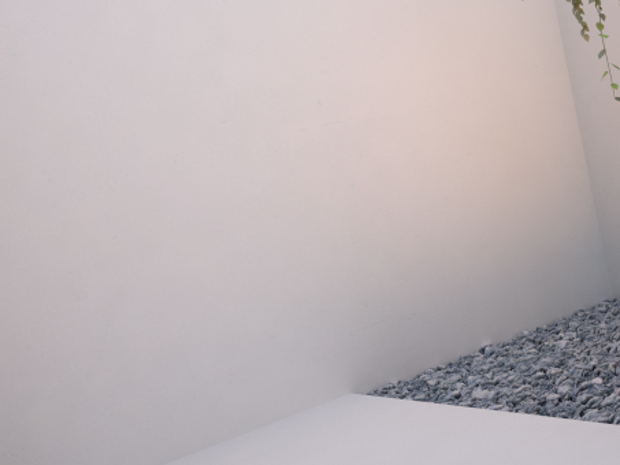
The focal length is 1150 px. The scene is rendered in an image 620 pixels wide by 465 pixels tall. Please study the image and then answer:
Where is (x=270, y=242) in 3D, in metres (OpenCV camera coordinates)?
(-0.14, 0.04, 5.01)

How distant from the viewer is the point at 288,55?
199 inches

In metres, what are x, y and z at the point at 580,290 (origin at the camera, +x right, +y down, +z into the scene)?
(1.28, 0.30, 5.69)

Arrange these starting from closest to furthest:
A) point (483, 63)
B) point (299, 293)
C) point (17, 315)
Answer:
point (17, 315) < point (299, 293) < point (483, 63)

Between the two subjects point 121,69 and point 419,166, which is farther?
point 419,166

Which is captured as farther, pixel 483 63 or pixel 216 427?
pixel 483 63

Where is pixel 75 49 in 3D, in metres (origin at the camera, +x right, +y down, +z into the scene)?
(-0.79, -0.66, 4.71)

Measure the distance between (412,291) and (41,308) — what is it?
1.45 m

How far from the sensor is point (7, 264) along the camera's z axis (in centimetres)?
460

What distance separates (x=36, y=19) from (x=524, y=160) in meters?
2.12

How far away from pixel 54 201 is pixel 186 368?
775 millimetres

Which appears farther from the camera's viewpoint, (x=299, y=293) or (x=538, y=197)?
(x=538, y=197)

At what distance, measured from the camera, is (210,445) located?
4882 millimetres

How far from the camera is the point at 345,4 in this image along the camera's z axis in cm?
517

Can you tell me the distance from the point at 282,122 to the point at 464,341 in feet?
4.19

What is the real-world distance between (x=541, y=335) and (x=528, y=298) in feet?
0.84

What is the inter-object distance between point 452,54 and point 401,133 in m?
0.46

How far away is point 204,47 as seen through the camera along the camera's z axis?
193 inches

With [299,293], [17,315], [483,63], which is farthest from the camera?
[483,63]

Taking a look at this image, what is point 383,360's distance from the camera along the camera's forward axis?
205 inches

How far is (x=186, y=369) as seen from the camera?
485 centimetres

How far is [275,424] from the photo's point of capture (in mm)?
4949

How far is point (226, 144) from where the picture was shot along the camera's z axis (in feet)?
16.2
